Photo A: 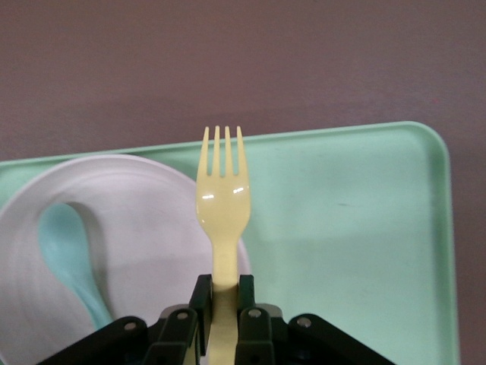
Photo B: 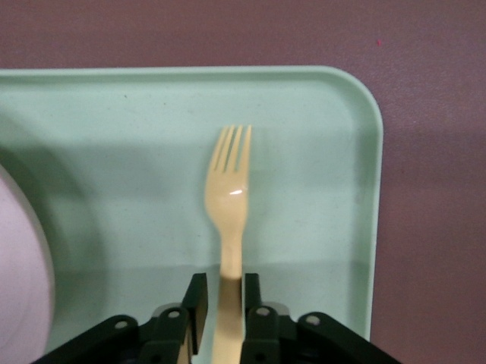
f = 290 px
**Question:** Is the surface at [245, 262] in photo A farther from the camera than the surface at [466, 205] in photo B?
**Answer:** Yes.

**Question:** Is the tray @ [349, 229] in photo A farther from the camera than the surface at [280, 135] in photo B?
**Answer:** Yes.

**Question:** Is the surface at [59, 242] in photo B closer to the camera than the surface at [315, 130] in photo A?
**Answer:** Yes.

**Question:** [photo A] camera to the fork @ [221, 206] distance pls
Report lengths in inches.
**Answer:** 6.2

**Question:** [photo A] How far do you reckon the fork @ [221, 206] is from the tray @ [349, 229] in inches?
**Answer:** 5.1

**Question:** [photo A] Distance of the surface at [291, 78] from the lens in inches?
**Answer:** 9.1

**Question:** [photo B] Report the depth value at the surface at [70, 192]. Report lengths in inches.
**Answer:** 6.3

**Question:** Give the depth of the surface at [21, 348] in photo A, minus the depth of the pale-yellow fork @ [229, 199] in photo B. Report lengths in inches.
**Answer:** 2.5

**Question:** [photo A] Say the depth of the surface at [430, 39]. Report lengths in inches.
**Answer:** 9.2

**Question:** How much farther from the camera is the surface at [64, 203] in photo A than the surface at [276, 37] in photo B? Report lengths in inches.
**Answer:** 2.9

